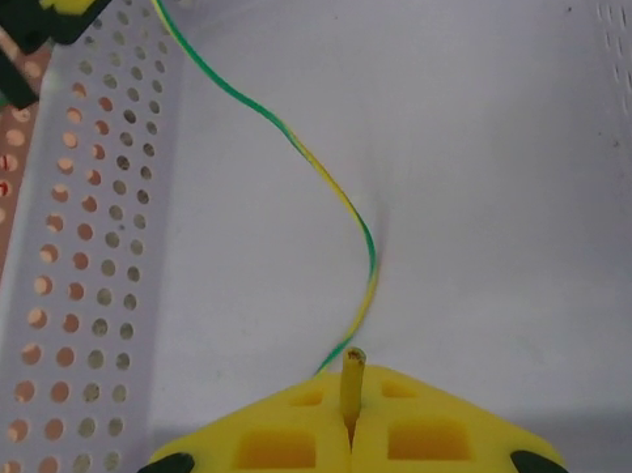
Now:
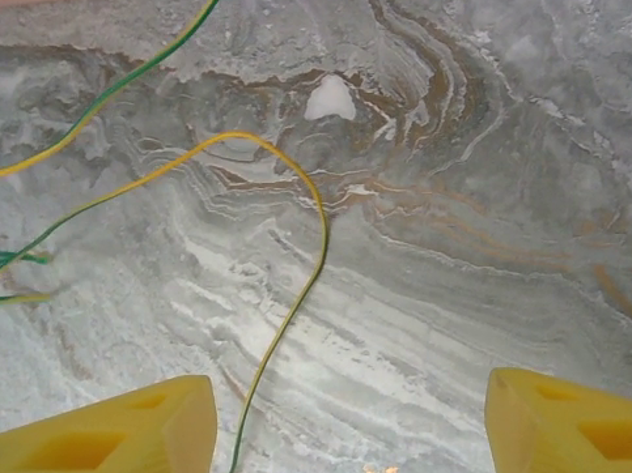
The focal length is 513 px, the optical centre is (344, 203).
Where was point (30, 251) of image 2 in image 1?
out of view
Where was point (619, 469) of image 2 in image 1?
on the gripper
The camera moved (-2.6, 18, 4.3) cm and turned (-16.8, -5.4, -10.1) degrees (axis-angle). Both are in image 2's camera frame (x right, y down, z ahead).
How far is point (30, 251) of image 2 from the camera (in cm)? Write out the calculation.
Same point in image 1: out of view, so can't triangulate
Depth by eye: about 26.2 cm
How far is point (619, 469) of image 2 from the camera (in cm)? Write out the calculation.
Same point in image 1: it moves with the camera, so can't triangulate
Depth by eye: about 5.9 cm
